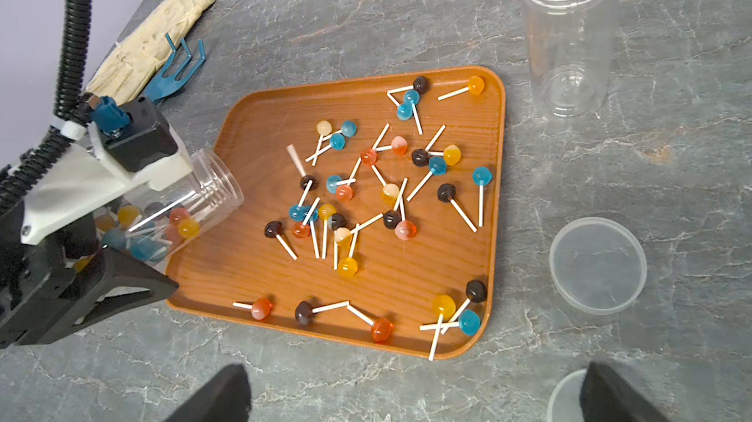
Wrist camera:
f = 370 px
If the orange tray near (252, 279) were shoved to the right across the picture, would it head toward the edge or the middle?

the middle

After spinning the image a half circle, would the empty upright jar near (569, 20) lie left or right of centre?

left

